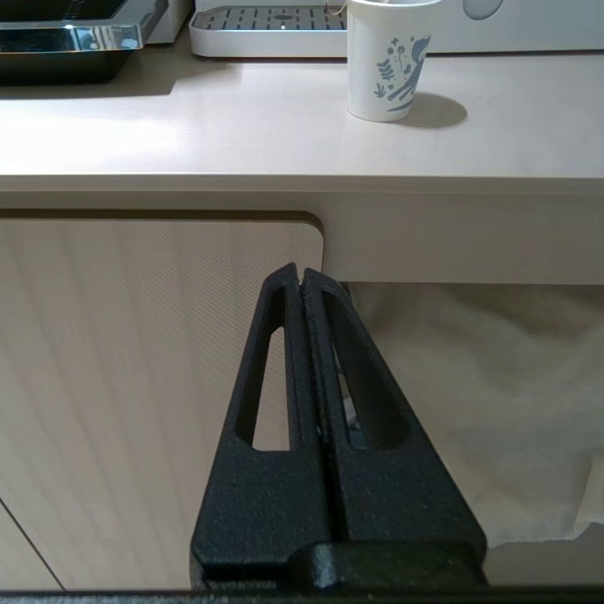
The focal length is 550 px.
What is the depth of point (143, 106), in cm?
48.0
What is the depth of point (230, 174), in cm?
39.3
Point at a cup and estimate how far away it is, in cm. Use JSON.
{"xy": [388, 36], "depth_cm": 39.8}
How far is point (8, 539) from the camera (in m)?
0.83
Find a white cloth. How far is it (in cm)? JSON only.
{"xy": [597, 395], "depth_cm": 69.7}
